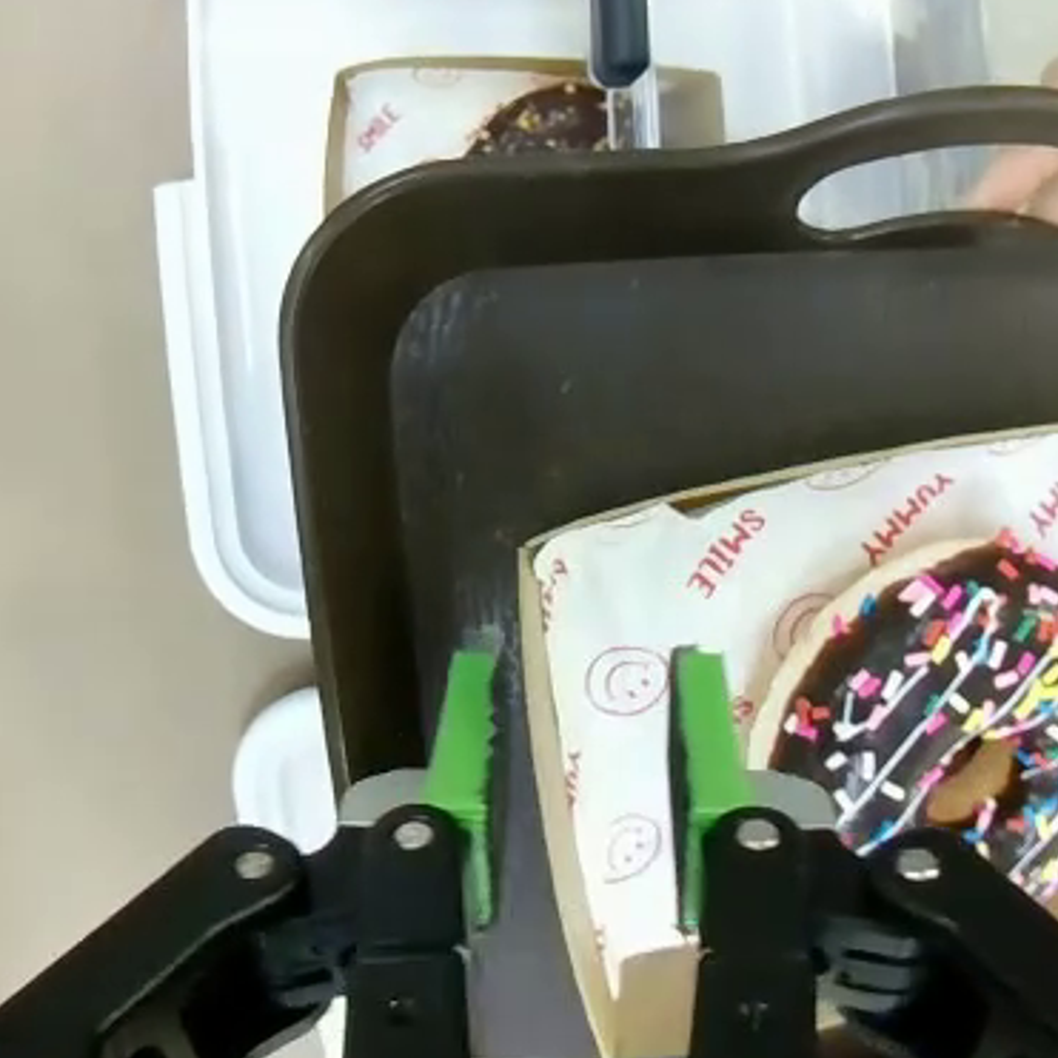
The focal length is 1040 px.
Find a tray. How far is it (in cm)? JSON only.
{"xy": [529, 346], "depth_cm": 20.3}
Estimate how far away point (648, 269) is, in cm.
20.3
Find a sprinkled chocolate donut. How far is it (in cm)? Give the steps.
Location: (560, 115)
Edge pixels: (490, 120), (606, 114)
Apparent span = sqrt((606 - 490)^2 + (120 - 114)^2) = 116 px
True span: about 4.3 cm
Depth = focal length * true span / apparent span = 1040 * 4.3 / 116 = 38.6 cm
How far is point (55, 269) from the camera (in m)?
0.38
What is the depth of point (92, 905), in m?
0.44
